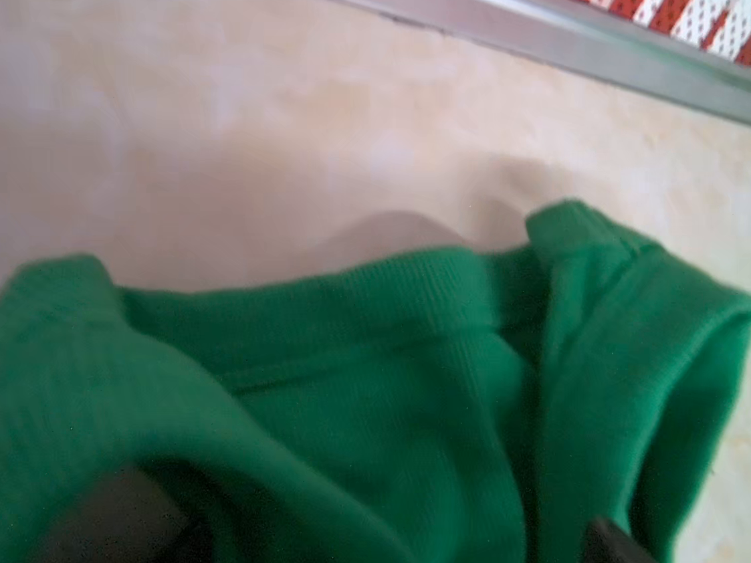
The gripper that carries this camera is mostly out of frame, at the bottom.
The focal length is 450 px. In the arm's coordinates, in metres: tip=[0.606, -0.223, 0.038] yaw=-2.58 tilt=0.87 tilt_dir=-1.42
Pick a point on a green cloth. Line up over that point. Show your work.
Green cloth: pixel (399, 418)
Spot straight below the gripper: (359, 536)
Error right in the picture ≈ 0.007 m
Error up in the picture ≈ 0.025 m
Picture right, in the arm's axes = (cos(yaw), sin(yaw)) = (cos(-2.58), sin(-2.58)) = (-0.846, -0.533)
Picture up, in the arm's axes = (-sin(yaw), cos(yaw)) = (0.533, -0.846)
Move = error right * picture right + error up * picture up = 0.007 * (-0.846, -0.533) + 0.025 * (0.533, -0.846) = (0.007, -0.025) m
Goal = tip + move = (0.606, -0.223) + (0.007, -0.025) = (0.613, -0.248) m
Distance to move = sqrt(0.007^2 + (-0.025)^2) = 0.026 m
Lined up to begin with (within 0.02 m)? 0.026 >= 0.02, so no
